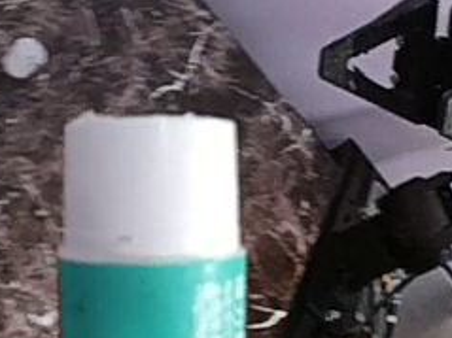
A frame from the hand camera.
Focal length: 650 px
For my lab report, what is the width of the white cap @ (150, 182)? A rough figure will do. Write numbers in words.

Two centimetres

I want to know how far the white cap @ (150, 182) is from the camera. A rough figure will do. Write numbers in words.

Seven centimetres

